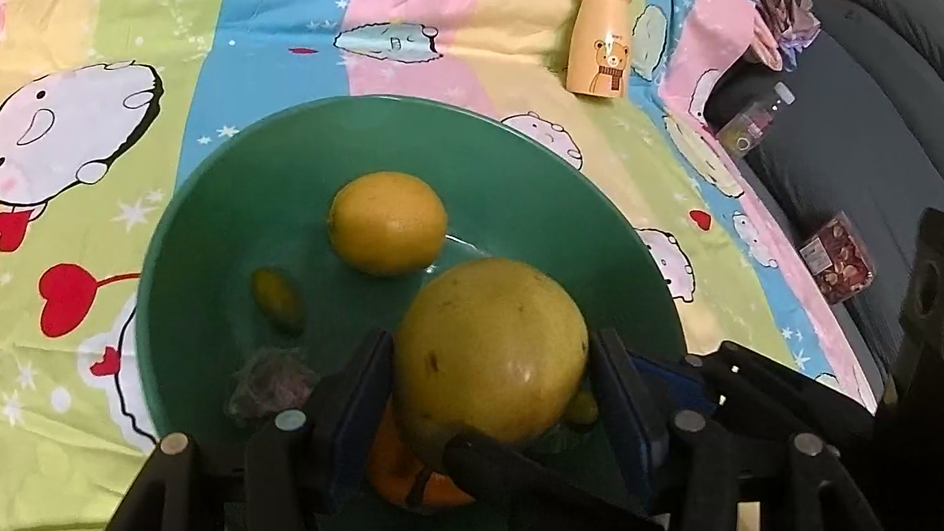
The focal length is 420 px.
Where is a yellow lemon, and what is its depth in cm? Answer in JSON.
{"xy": [386, 223], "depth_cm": 18.6}
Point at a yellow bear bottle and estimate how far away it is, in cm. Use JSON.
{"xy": [599, 38], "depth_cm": 39.9}
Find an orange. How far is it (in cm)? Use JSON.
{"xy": [400, 477], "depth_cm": 12.0}
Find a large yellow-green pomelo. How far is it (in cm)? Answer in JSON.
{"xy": [489, 346], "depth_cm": 10.4}
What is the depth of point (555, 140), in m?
0.357
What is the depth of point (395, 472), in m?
0.120
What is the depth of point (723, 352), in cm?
14.3
